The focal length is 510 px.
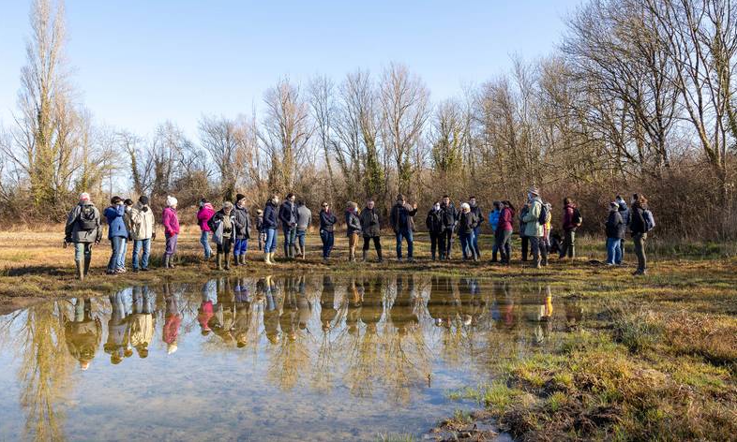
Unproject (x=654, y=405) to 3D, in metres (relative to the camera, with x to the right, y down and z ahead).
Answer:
(2.16, 1.39, 3.88)

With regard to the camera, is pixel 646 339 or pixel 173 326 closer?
pixel 646 339

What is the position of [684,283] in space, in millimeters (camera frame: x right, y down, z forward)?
(6161, 1218, 10025)

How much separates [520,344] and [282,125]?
33.0 meters

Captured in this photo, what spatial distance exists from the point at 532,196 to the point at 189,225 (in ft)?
95.7

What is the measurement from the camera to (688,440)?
3.30 meters

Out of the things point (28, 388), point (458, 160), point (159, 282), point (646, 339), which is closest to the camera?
point (28, 388)

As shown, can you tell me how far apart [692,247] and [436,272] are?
837 centimetres

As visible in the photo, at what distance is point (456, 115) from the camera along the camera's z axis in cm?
3749

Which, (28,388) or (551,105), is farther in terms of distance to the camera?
(551,105)

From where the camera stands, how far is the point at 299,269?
13.3 m

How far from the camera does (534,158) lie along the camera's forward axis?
26.9 m

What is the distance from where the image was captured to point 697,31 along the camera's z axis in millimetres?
19011

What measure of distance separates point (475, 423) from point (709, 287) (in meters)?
7.92

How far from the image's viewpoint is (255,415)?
13.3 feet

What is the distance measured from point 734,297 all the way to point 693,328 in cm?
318

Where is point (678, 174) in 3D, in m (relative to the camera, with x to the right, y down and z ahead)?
(10.96, -1.64, 18.16)

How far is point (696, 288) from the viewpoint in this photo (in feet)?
30.6

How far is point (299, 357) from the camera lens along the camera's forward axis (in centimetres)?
555

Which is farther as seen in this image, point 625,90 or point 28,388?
point 625,90

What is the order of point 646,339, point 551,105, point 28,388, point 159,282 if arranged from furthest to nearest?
1. point 551,105
2. point 159,282
3. point 646,339
4. point 28,388

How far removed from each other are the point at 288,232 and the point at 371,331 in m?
7.94

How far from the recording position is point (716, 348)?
526cm
